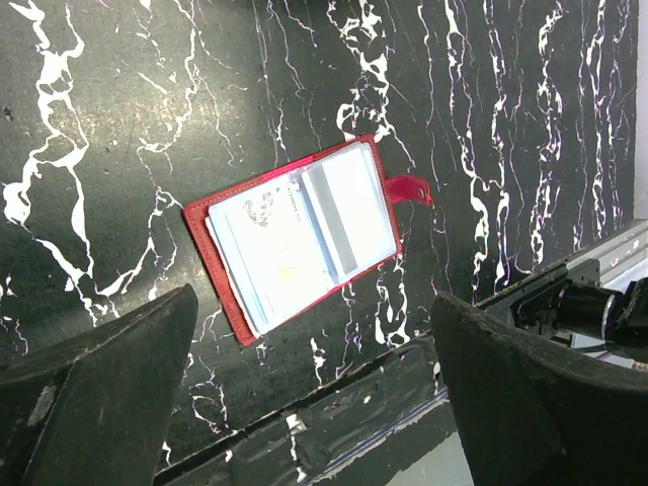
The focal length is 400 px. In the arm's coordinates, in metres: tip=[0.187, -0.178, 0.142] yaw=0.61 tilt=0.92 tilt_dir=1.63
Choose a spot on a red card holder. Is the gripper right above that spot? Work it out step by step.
Red card holder: at (403, 187)
Spot straight below the gripper: (205, 255)
Offset right in the picture ≈ 0.162 m
Offset up in the picture ≈ 0.044 m
Picture right, in the arm's axes = (cos(yaw), sin(yaw)) = (cos(0.61), sin(0.61)) = (0.820, 0.573)
Picture up, in the arm's axes = (-sin(yaw), cos(yaw)) = (-0.573, 0.820)
Move = offset right * picture right + offset up * picture up = 0.162 * (0.820, 0.573) + 0.044 * (-0.573, 0.820) = (0.108, 0.129) m
Goal = tip + move = (0.187, -0.178) + (0.108, 0.129) = (0.295, -0.049) m
Length of the move = sqrt(0.108^2 + 0.129^2) = 0.168 m
Lined up (within 0.02 m)? 0.168 >= 0.02, so no
